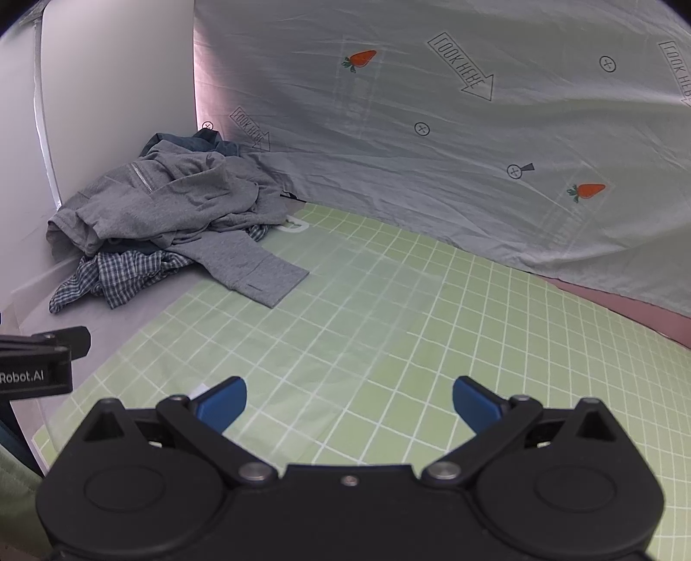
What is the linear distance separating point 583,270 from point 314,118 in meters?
0.633

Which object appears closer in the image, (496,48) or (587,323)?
(496,48)

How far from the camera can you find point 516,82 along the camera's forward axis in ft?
1.272

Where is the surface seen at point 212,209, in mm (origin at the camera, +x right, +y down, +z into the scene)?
(-242, -155, 502)

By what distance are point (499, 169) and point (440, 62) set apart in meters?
0.220

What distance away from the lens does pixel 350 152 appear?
629 mm

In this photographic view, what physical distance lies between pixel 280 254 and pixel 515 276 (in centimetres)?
42.8

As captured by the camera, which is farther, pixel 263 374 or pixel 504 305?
pixel 504 305

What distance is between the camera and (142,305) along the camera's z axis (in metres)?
0.407

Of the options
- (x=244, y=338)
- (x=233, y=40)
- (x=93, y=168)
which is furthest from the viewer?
(x=233, y=40)

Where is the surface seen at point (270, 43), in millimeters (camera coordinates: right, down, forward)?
(-171, -529, 493)

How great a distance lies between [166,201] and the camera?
0.461 metres

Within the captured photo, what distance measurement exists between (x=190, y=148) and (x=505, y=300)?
70.8 cm

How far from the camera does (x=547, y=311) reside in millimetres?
480

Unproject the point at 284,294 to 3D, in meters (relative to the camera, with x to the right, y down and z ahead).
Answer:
(-0.097, -0.007, 0.449)

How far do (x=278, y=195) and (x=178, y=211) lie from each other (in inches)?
8.75

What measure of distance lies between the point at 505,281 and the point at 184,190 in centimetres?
58.9

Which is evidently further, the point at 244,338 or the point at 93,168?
the point at 93,168

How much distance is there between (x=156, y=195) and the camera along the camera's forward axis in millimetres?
449

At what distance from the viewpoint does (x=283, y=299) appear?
1.463 feet

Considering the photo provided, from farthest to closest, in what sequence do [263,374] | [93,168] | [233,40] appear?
[233,40] → [93,168] → [263,374]

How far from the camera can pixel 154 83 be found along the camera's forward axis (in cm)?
47.9

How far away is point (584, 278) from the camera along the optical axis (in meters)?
0.517
